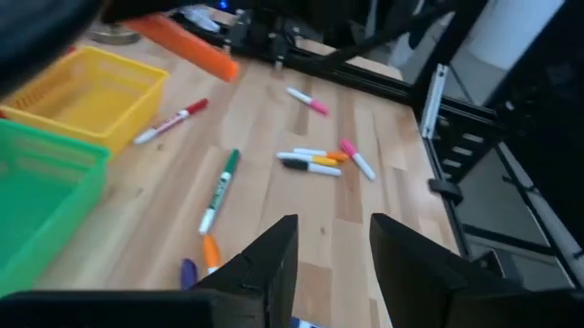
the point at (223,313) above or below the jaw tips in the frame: Below.
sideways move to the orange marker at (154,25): Left by 0.094 m.
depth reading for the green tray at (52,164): 0.313 m.
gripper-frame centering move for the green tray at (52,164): Left by 0.273 m; down by 0.041 m.
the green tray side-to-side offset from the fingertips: Left by 0.273 m.
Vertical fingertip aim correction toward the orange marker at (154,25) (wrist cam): Up.
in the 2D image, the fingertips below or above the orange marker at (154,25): Below.
